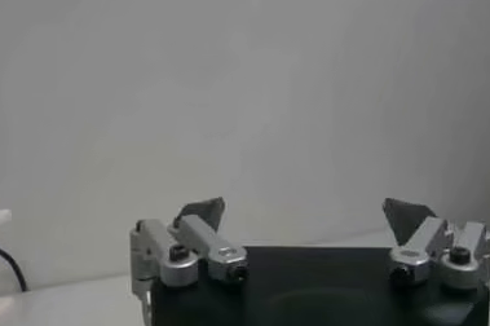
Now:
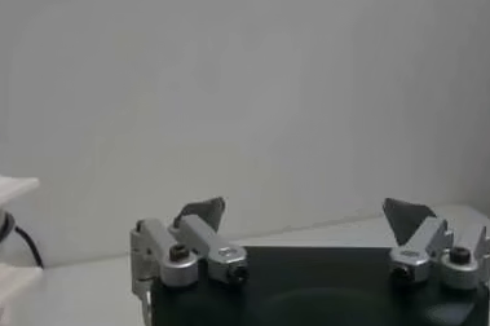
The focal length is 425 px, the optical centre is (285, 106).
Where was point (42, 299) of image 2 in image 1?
[23, 321]
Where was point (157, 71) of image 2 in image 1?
[140, 92]
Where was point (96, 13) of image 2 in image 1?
[79, 35]
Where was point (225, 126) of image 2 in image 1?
[208, 145]
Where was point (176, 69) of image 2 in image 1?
[159, 89]
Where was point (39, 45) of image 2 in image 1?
[23, 67]
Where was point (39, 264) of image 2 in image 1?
[21, 286]
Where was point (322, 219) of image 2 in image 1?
[305, 236]
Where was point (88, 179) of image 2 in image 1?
[72, 199]
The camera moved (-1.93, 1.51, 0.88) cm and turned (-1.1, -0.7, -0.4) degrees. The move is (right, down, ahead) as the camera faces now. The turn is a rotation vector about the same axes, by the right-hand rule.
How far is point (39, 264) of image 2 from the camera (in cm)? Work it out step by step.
Same point in image 1: (21, 286)
Lens distortion: small
With the camera's turn undone = (21, 286) rotated by (1.1, 0.7, 0.4) degrees = (29, 273)
Disparity in x = 29 − 39 = -10 px
Pixels from centre = 29 − 285 = -256 px
Depth = (focal length × move right − pixels from centre × move ahead) / disparity = (425 × (-1.93) − (-256) × 0.88) / (-10) = (-820.25 − (-225.28)) / (-10) = -594.97 / (-10) = 59.5 cm
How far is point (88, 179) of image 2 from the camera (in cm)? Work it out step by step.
Same point in image 1: (72, 199)
Lens distortion: small
With the camera's turn undone = (72, 199) rotated by (1.1, 0.7, 0.4) degrees = (79, 188)
Disparity in x = 79 − 88 = -9 px, too small to triangulate
Depth by eye ≈ 59.5 cm
